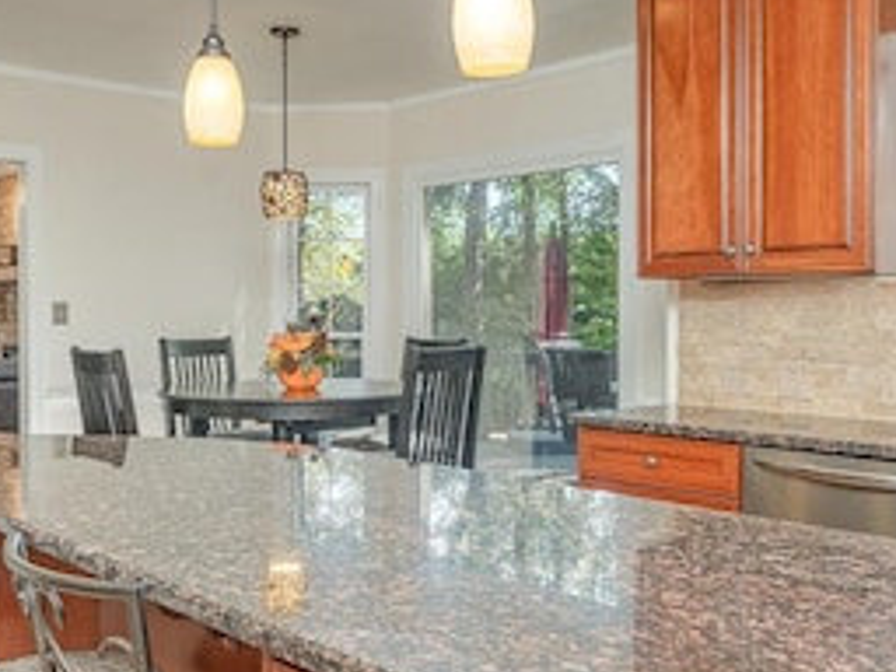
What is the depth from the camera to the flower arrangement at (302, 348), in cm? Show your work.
Opposite edges: (310, 311), (309, 395)
Physical span parallel to the image plane ≈ 31.9 cm
Apparent span = √((310 − 309)² + (395 − 311)²) = 84 px
Focal length ≈ 1050 px
Depth = focal length × physical span ÷ apparent span = 1050 × 31.9 ÷ 84 = 398.8 cm
